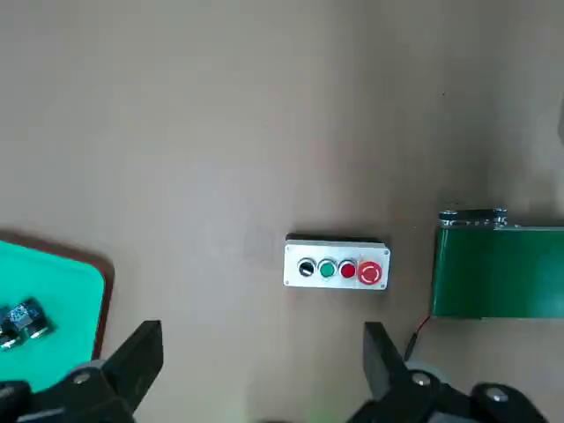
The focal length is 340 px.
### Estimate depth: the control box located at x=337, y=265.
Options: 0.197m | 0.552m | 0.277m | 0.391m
0.552m

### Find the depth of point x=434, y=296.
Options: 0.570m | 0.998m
0.570m

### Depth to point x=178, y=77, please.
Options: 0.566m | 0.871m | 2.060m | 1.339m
0.566m

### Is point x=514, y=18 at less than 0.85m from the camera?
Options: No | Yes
Yes

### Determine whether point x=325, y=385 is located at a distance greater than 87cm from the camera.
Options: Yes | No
No

